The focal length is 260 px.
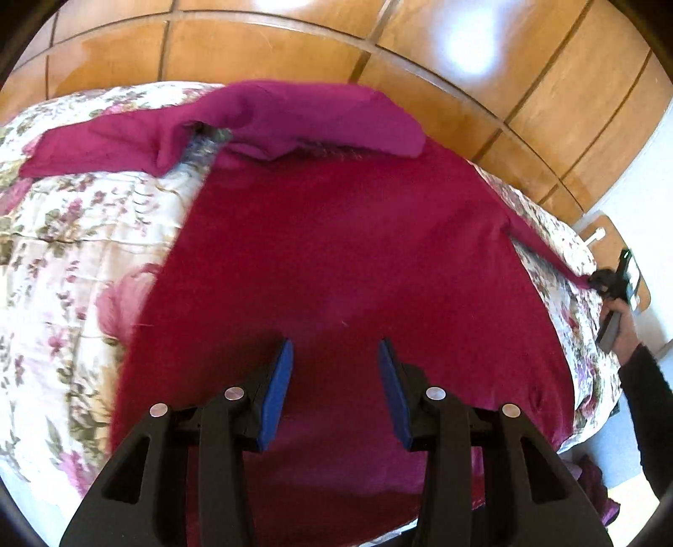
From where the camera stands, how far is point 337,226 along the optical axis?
0.18 meters

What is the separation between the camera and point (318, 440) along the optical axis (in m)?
0.11

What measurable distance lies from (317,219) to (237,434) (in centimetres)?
14.6

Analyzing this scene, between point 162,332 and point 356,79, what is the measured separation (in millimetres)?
563

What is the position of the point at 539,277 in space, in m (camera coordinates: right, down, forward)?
(0.320, -0.005, 0.320)

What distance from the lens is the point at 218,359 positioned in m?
0.11

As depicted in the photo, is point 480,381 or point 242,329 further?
point 480,381

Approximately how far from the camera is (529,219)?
50.1cm

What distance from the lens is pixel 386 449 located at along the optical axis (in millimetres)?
115

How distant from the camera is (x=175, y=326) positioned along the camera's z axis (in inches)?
4.10

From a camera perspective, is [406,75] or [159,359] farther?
[406,75]

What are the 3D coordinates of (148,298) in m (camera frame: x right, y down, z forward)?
(-0.092, 0.008, 0.103)

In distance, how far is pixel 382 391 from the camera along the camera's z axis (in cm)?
13.2

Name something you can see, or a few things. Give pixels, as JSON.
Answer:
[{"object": "floral quilt", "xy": [63, 252]}]

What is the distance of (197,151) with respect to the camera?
17.1 centimetres

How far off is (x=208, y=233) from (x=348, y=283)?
9.0cm

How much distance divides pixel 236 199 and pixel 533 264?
0.43 meters

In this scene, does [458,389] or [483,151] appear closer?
[458,389]
